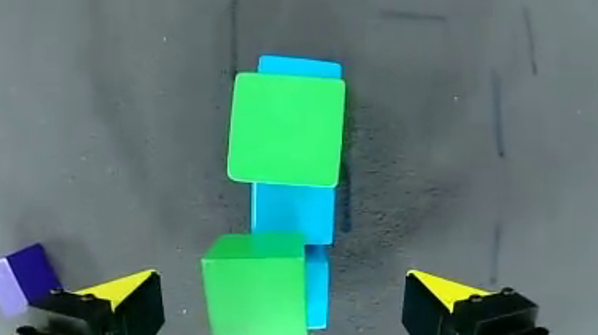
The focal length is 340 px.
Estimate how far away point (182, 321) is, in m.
0.147
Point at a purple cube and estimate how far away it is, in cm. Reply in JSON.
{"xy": [18, 280], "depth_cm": 11.6}
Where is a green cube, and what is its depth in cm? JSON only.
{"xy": [287, 115], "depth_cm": 8.8}
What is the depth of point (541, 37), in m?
0.145
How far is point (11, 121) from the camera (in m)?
0.142
